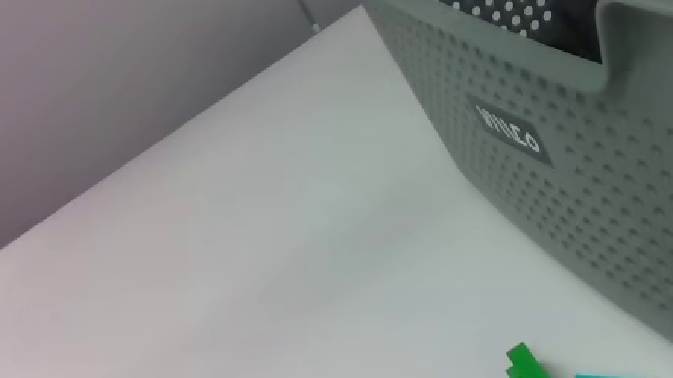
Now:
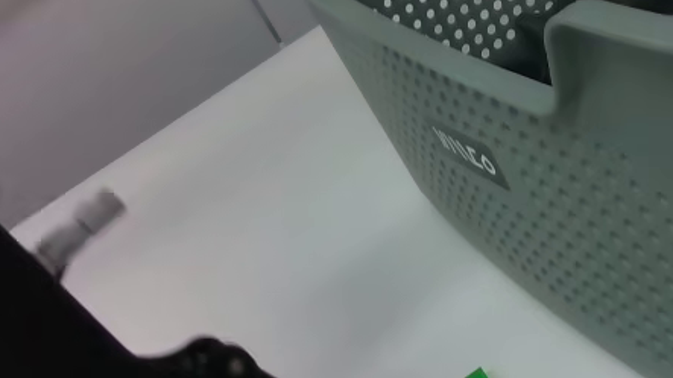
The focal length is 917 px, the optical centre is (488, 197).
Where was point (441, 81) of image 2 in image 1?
[487, 59]
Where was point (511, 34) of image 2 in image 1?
[548, 15]
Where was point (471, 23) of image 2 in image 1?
[509, 4]
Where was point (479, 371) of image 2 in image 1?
[521, 345]
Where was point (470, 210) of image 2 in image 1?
[511, 188]
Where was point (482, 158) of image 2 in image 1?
[526, 136]
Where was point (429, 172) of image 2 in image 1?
[469, 151]
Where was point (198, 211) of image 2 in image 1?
[240, 192]
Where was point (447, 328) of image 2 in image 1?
[487, 304]
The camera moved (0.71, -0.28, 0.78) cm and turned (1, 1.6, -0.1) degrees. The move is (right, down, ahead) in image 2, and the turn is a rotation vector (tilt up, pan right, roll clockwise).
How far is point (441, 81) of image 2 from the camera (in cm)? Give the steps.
Same point in image 1: (487, 59)
Lens distortion: small
Corrected for the turn = (487, 59) rotated by (-1, -1.6, 0.1) degrees = (462, 75)
Shift in x = 462 − 441 = 21 px
Pixels from centre = 462 − 488 = -26 px
Depth = (focal length × move right − pixels from centre × move ahead) ÷ shift = (917 × 0.71 − (-26) × 0.78) ÷ 21 = (651.07 − (-20.28)) ÷ 21 = 671.35 ÷ 21 = 32.0 cm
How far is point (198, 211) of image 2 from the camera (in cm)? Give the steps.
Same point in image 1: (240, 192)
Lens distortion: small
Corrected for the turn = (240, 192) rotated by (-1, -1.6, 0.1) degrees = (212, 208)
Shift in x = 212 − 198 = 14 px
Pixels from centre = 212 − 488 = -276 px
Depth = (focal length × move right − pixels from centre × move ahead) ÷ shift = (917 × 0.71 − (-276) × 0.78) ÷ 14 = (651.07 − (-215.28)) ÷ 14 = 866.35 ÷ 14 = 61.9 cm
